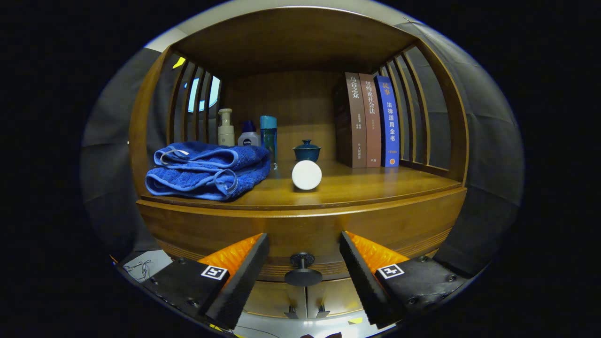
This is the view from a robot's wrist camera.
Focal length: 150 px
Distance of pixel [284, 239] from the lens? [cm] 13.3
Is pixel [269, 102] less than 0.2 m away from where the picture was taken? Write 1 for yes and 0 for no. 0
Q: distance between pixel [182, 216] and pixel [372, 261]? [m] 0.186
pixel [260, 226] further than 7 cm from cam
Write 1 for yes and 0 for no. 1
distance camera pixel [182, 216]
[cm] 12.5
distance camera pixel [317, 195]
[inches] 6.6
